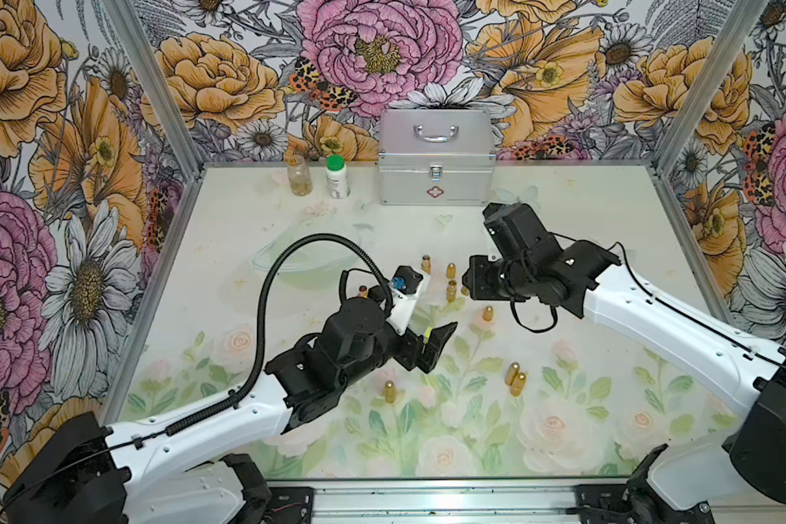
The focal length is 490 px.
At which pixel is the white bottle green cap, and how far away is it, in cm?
(336, 169), 111.3 cm
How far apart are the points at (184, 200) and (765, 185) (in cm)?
127.5
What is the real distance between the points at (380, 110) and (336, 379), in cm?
69.3
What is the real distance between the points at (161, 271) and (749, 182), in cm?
124.4
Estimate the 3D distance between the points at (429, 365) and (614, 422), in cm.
38.0
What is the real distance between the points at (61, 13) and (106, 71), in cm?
13.8
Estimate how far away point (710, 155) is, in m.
1.097
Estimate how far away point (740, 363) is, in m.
0.451
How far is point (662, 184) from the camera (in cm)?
125.4
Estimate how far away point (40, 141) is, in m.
0.756
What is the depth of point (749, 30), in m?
0.966
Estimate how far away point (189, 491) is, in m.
0.568
